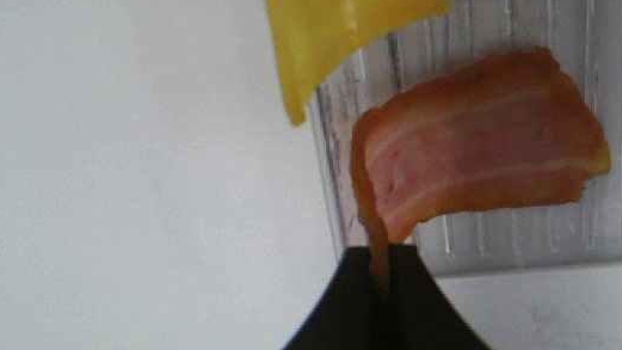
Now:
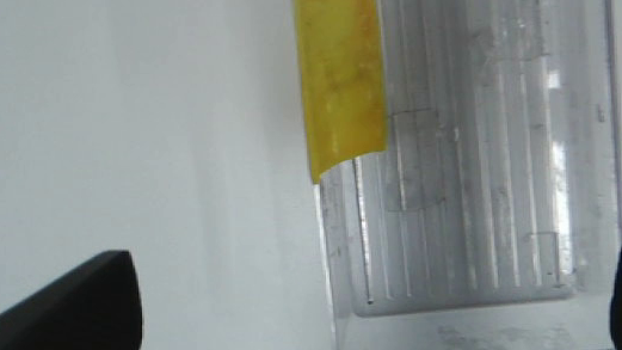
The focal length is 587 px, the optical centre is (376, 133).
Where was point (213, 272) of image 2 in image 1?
[167, 220]
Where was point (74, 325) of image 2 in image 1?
on the gripper
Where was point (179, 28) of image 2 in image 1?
out of view
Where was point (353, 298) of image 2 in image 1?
hidden
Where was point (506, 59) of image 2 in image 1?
out of view
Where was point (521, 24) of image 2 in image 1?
out of view
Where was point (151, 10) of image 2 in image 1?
out of view
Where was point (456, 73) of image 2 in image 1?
out of view
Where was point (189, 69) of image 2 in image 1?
out of view
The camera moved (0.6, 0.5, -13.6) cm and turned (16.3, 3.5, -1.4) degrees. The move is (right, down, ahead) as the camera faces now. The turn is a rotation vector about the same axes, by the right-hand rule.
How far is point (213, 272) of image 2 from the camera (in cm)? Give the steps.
Same point in image 1: (167, 220)
Lens distortion: small
With the camera's turn undone = (167, 220) rotated by (-16.3, -3.5, 1.4) degrees = (100, 402)
Shift in y = 402 - 272 = 130 px
Pixels from centre = 402 - 133 = 269 px
Depth = (focal length * move down - pixels from centre * move ahead) / shift = (587 * 0.5 - 269 * (-13.6)) / 130 = (293.5 - (-3658.4)) / 130 = 3951.9 / 130 = 30.4 cm
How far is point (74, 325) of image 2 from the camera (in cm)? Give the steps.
Same point in image 1: it moves with the camera, so can't triangulate
Depth: about 9.6 cm
